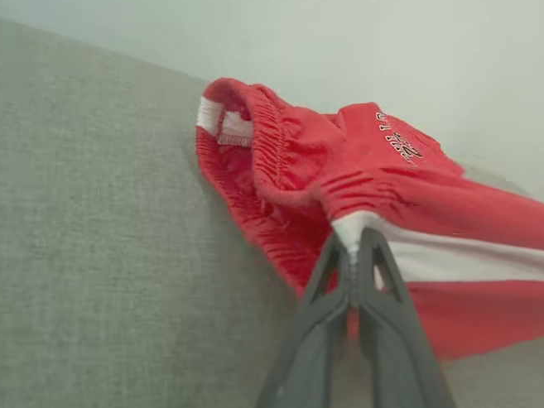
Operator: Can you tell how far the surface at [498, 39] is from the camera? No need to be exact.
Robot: ~0.59 m
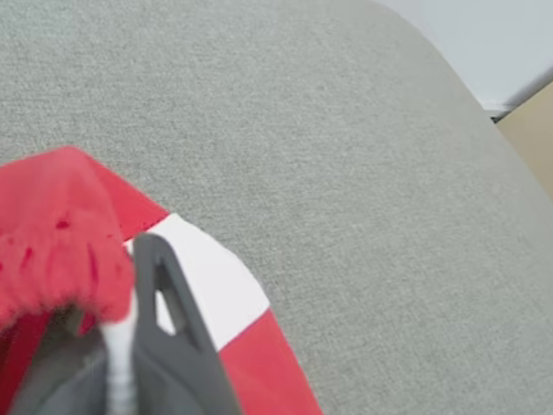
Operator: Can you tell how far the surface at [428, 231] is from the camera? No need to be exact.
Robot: ~0.38 m
